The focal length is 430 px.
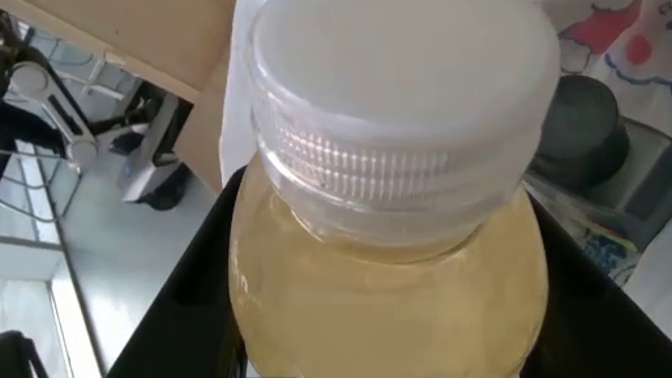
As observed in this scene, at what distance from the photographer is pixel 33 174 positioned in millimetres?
3029

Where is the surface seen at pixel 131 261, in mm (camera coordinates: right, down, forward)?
(-1012, 358, 2072)

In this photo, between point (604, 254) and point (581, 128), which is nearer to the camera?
point (581, 128)

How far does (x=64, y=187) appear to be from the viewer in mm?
2905

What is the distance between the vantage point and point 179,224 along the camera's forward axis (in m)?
1.899

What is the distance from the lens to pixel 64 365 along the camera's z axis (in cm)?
214.9

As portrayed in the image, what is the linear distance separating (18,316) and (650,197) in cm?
301.9

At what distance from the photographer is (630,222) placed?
162 millimetres

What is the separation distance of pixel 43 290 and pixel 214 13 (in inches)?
105.13

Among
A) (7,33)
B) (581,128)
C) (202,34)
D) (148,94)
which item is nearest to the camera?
(581,128)

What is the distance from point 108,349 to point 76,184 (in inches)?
53.62

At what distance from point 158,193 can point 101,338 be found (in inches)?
32.78

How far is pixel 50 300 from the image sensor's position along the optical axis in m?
2.465

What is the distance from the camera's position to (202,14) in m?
0.549

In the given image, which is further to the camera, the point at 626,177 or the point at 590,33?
the point at 590,33

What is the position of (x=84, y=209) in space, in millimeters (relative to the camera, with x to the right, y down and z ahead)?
(-1580, 127, 2626)

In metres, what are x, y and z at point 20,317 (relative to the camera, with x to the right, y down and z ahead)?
(-1.799, 0.733, 2.358)

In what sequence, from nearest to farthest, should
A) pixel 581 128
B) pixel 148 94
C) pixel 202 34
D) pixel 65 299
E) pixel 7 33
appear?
1. pixel 581 128
2. pixel 202 34
3. pixel 7 33
4. pixel 148 94
5. pixel 65 299

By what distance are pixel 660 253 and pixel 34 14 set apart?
0.592m

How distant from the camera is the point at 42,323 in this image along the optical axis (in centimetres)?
233.6

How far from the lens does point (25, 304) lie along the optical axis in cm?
242.6

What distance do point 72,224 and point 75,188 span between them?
0.292 metres

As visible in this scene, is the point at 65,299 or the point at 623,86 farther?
the point at 65,299
